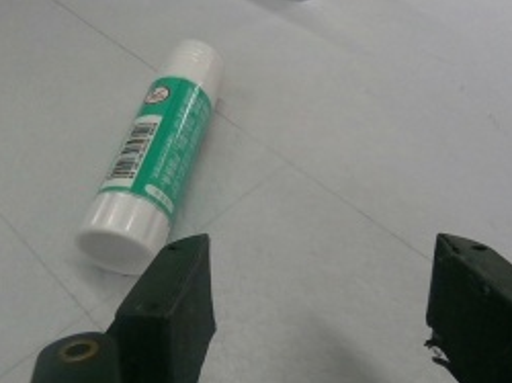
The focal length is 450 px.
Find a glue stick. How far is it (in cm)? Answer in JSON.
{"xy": [123, 230], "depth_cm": 12.6}
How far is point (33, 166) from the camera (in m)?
0.170
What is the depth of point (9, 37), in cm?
21.7
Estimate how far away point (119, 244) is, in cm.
13.0
